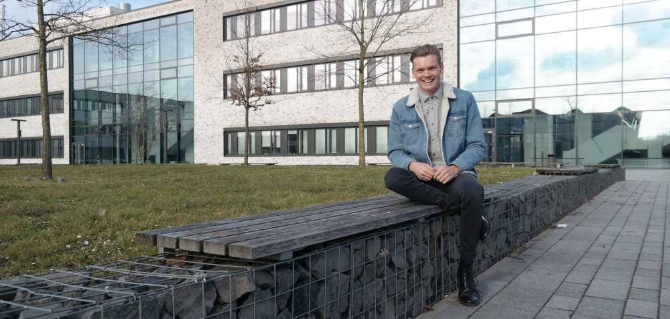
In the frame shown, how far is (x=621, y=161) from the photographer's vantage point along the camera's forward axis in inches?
996

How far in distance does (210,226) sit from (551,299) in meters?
2.71

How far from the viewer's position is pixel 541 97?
85.1ft

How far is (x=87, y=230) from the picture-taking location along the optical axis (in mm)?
5000

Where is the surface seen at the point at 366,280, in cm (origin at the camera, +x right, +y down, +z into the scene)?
(19, 75, 293)

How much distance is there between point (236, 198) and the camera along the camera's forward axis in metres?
7.28

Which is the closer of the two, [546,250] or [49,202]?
[546,250]

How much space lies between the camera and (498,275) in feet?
14.8

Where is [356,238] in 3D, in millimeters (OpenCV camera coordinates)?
(135, 490, 2910)

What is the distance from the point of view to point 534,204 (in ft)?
21.0

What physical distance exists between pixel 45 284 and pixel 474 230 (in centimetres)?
286

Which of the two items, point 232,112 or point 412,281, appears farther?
point 232,112

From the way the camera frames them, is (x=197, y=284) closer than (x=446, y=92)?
Yes

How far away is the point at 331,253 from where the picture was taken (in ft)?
8.68

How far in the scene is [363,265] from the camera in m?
2.91

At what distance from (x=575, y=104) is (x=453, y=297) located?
81.9 feet

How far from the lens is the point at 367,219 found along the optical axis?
3.01 metres

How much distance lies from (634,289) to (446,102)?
2.23 m

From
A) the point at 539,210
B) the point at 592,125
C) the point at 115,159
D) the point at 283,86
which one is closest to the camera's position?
the point at 539,210

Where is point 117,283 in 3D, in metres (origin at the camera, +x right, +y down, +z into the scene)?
(-0.92, 0.52, 1.99)

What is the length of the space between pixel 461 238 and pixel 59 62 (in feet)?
144

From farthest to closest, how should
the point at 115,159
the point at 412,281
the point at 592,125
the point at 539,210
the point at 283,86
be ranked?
the point at 115,159
the point at 283,86
the point at 592,125
the point at 539,210
the point at 412,281

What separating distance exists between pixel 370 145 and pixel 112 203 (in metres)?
21.6
